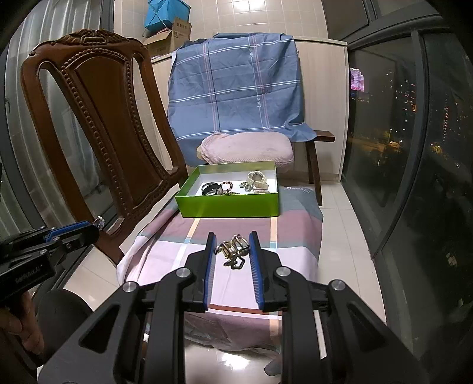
[request] What distance separates the cream watch from the camera?
A. 104.9 centimeters
B. 35.2 centimeters
C. 60.7 centimeters
[reply] C.
[request] Which one's nearer, the green box or the carved wooden chair?
A. the carved wooden chair
B. the green box
[reply] A.
[request] need width of the green box
A. 16.4 centimeters
B. 30.5 centimeters
C. 56.8 centimeters
D. 105.9 centimeters
[reply] B.
